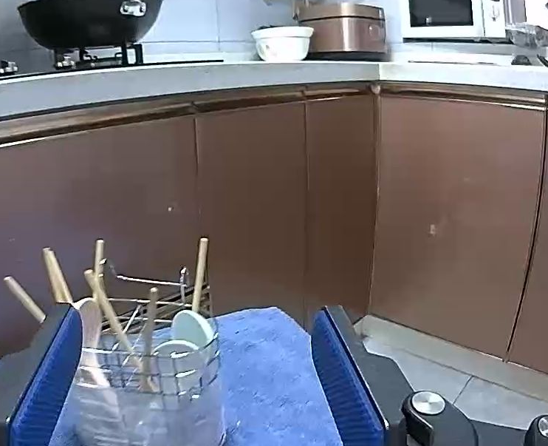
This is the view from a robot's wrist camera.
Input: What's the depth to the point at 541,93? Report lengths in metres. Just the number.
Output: 0.84
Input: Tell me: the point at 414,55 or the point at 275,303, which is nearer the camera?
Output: point at 275,303
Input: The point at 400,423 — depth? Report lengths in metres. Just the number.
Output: 0.08
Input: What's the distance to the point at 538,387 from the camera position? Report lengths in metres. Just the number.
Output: 0.99
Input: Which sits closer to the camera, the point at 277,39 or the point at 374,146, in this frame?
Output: point at 374,146
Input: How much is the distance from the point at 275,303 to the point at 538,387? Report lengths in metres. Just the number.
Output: 0.75
